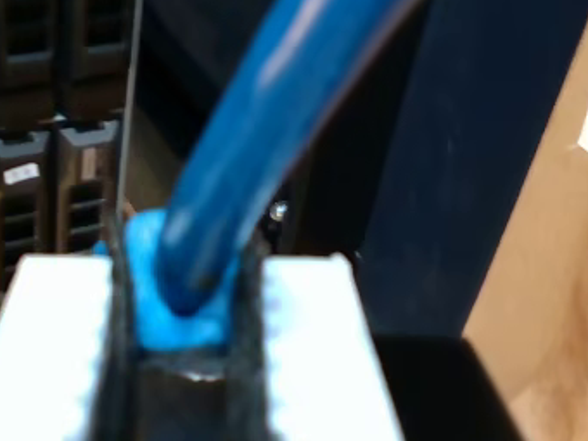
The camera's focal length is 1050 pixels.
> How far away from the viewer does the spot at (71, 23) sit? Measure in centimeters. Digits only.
36.0
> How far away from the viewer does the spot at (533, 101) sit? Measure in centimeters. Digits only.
40.5
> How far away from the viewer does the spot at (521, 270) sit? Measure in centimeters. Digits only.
37.8
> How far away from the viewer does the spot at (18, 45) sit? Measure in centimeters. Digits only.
35.4
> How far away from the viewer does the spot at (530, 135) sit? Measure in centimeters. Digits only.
40.9
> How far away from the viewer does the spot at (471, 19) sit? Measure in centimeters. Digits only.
42.7
